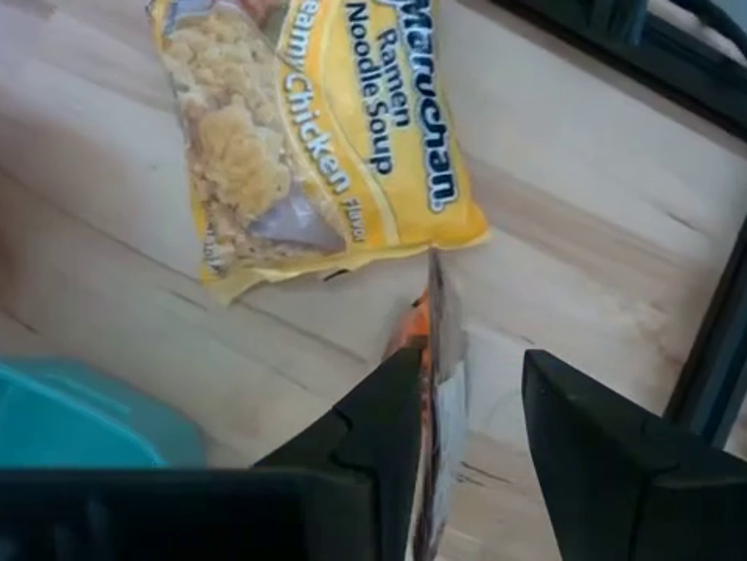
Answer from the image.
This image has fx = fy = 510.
In its own frame, the gripper should go toward the yellow ramen pack by 4.7 cm to the left and 2.6 cm up.
Along the tool axis, the yellow ramen pack sits beyond the tool tip by 9.0 cm.
